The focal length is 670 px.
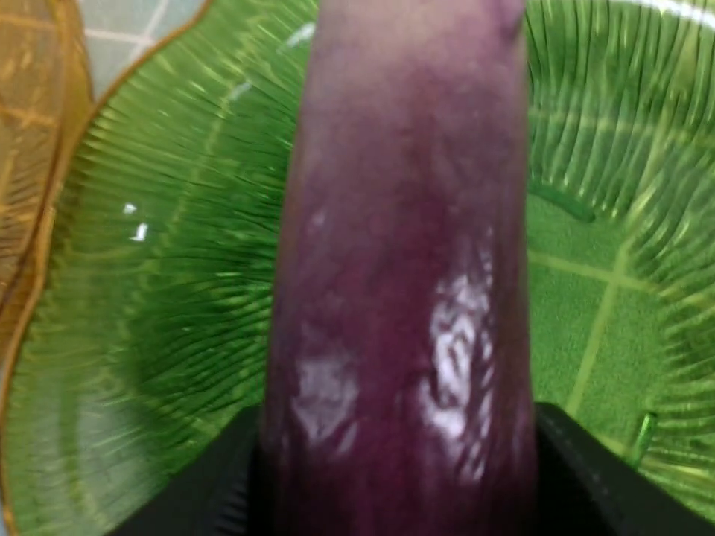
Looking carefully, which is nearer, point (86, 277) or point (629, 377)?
point (629, 377)

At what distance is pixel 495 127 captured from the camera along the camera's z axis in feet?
0.31

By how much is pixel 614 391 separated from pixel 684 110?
0.07 metres

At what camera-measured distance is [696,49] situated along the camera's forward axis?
158 mm

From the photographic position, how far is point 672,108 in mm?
167

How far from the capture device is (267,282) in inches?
8.32

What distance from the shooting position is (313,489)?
0.09 metres

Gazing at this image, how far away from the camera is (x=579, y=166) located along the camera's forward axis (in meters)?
0.18

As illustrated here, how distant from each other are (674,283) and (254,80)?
0.421ft

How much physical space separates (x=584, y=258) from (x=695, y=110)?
44mm

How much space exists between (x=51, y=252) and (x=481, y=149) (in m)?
0.15

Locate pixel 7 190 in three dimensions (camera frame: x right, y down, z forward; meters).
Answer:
(-0.139, -0.031, 0.273)

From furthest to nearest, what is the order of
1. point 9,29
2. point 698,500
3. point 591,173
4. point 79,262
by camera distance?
1. point 9,29
2. point 79,262
3. point 591,173
4. point 698,500

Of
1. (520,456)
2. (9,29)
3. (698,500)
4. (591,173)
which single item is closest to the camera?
(520,456)

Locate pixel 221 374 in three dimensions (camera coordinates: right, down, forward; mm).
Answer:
(-41, 32, 205)

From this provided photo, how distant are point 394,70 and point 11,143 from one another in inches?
9.25

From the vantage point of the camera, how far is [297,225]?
0.313ft

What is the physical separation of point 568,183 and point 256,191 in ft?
0.31

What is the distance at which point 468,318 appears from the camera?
8.7 centimetres

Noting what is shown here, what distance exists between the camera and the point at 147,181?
0.680 ft

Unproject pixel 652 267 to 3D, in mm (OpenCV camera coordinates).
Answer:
(72, 0, 164)

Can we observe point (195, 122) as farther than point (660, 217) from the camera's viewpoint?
Yes

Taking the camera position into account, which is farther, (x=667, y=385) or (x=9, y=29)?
(x=9, y=29)
